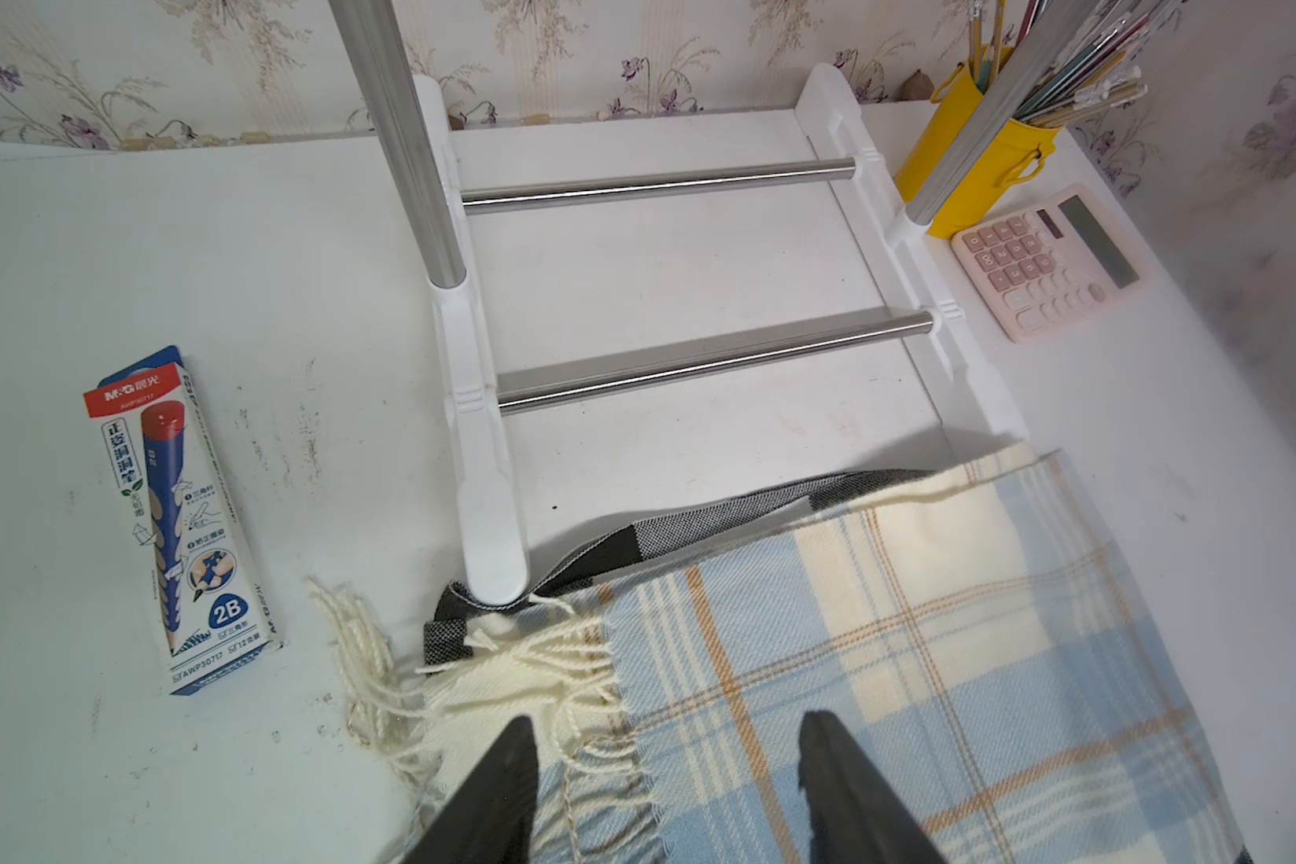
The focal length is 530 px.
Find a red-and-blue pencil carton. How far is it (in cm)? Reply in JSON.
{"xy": [175, 528], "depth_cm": 29.4}
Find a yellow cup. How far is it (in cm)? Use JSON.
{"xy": [1000, 177], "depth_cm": 44.9}
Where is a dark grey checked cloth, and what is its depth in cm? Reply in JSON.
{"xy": [640, 536], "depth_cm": 34.4}
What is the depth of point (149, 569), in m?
0.286
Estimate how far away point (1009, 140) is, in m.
0.417
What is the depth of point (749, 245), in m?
0.465
